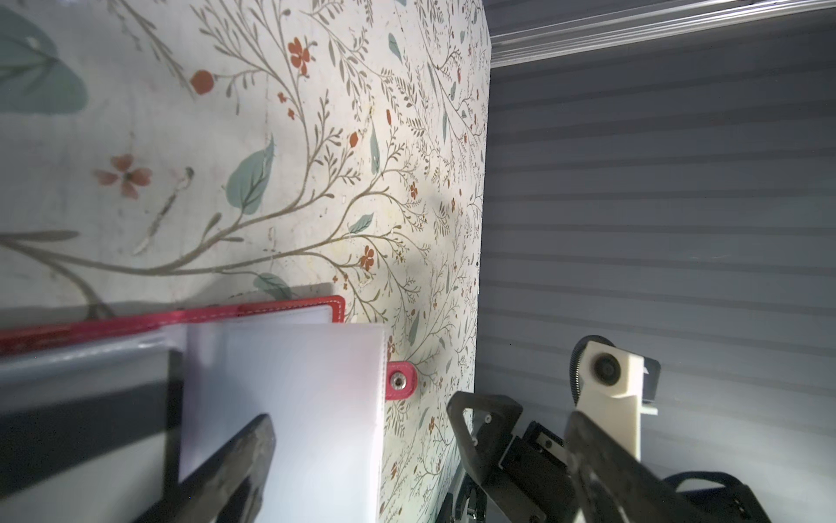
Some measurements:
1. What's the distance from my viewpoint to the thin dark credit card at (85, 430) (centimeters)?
7.3
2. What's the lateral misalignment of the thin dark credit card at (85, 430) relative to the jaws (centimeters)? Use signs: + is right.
-8.2
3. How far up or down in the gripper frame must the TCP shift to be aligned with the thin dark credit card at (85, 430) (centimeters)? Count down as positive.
-2.0
